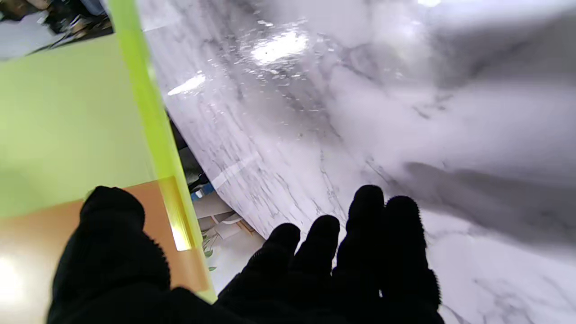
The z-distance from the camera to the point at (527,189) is 104 millimetres.
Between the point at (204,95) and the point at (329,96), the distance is 287 millimetres.
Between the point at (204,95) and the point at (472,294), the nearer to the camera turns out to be the point at (472,294).
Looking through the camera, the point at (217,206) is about 948 millimetres away.
